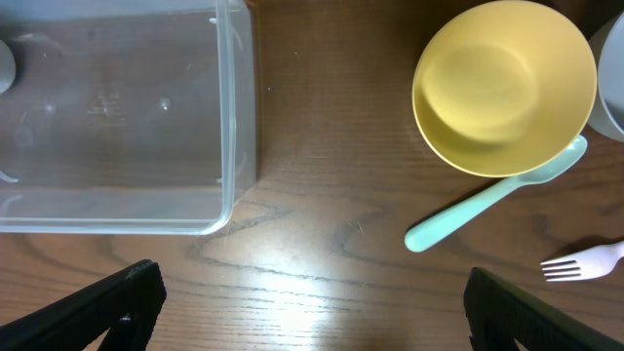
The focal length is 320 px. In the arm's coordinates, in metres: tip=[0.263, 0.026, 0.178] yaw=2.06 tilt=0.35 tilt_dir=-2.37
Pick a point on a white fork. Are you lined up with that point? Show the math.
White fork: pixel (590, 263)
Where the gripper would land: (332, 193)
Gap right in the image ~ 0.212 m
Gap up in the image ~ -0.053 m
Image right, in the arm's axes = (cos(yaw), sin(yaw)) = (cos(2.06), sin(2.06)) = (-0.470, 0.883)
Image up, in the arm's axes = (-sin(yaw), cos(yaw)) = (-0.883, -0.470)
Move = gap right * image right + gap up * image up = 0.212 * (-0.470, 0.883) + (-0.053) * (-0.883, -0.470) = (-0.053, 0.212) m
Goal = tip + move = (0.263, 0.026) + (-0.053, 0.212) = (0.210, 0.238) m
Distance to move = sqrt((-0.053)**2 + 0.212**2) = 0.219 m
Lined up (within 0.02 m)? 0.219 >= 0.02, so no
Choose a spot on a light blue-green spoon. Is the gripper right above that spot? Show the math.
Light blue-green spoon: pixel (436, 228)
Where the gripper would land: (332, 193)
Gap right in the image ~ 0.090 m
Gap up in the image ~ -0.027 m
Image right, in the arm's axes = (cos(yaw), sin(yaw)) = (cos(2.06), sin(2.06)) = (-0.470, 0.883)
Image up, in the arm's axes = (-sin(yaw), cos(yaw)) = (-0.883, -0.470)
Move = gap right * image right + gap up * image up = 0.090 * (-0.470, 0.883) + (-0.027) * (-0.883, -0.470) = (-0.018, 0.092) m
Goal = tip + move = (0.263, 0.026) + (-0.018, 0.092) = (0.245, 0.118) m
Distance to move = sqrt((-0.018)**2 + 0.092**2) = 0.094 m
Lined up (within 0.02 m)? 0.094 >= 0.02, so no
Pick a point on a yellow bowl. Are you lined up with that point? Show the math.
Yellow bowl: pixel (503, 89)
Where the gripper would land: (332, 193)
Gap right in the image ~ 0.138 m
Gap up in the image ~ 0.090 m
Image right, in the arm's axes = (cos(yaw), sin(yaw)) = (cos(2.06), sin(2.06)) = (-0.470, 0.883)
Image up, in the arm's axes = (-sin(yaw), cos(yaw)) = (-0.883, -0.470)
Move = gap right * image right + gap up * image up = 0.138 * (-0.470, 0.883) + 0.090 * (-0.883, -0.470) = (-0.144, 0.080) m
Goal = tip + move = (0.263, 0.026) + (-0.144, 0.080) = (0.119, 0.106) m
Distance to move = sqrt((-0.144)**2 + 0.080**2) = 0.165 m
Lined up (within 0.02 m)? 0.165 >= 0.02, so no
